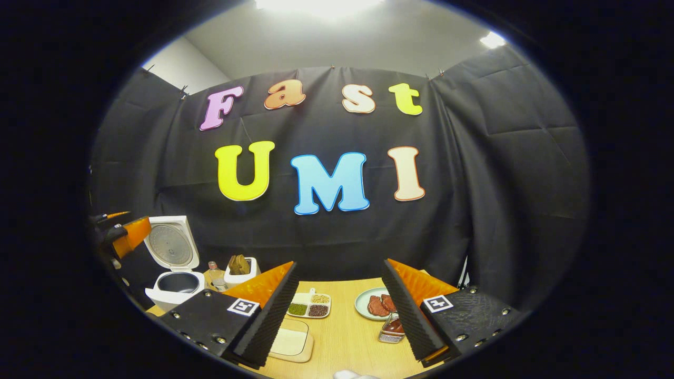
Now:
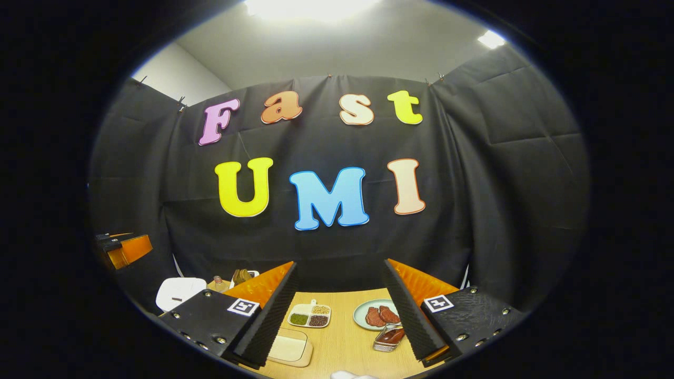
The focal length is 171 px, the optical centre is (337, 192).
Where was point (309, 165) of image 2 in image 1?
[311, 149]
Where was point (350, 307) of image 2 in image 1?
[351, 295]
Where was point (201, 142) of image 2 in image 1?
[202, 127]
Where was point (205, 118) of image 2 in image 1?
[207, 105]
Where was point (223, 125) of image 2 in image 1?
[225, 111]
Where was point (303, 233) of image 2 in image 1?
[302, 218]
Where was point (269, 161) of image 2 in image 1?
[271, 144]
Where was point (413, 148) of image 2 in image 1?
[413, 136]
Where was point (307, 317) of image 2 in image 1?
[306, 306]
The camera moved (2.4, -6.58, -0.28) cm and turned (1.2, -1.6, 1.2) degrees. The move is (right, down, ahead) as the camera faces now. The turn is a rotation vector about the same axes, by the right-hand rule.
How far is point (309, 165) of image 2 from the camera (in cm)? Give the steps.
In image 1: (311, 149)
Lens distortion: too large to triangulate
Estimated depth ≈ 78.2 cm
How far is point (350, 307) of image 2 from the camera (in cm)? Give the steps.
In image 1: (351, 295)
Lens distortion: too large to triangulate
Estimated depth ≈ 55.3 cm
